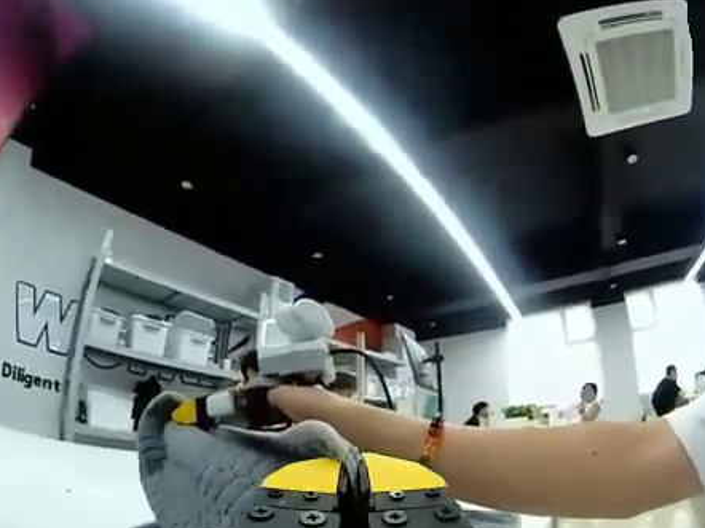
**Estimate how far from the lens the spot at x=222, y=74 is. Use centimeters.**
Around 183.0 centimeters

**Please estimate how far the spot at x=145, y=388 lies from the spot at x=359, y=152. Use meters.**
Around 2.481 meters

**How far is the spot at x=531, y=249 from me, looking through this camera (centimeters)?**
Around 377.8 centimeters

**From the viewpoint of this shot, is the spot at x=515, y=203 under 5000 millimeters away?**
Yes

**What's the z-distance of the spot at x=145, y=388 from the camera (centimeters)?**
Around 212.4 centimeters

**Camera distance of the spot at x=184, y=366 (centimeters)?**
Around 209.4 centimeters

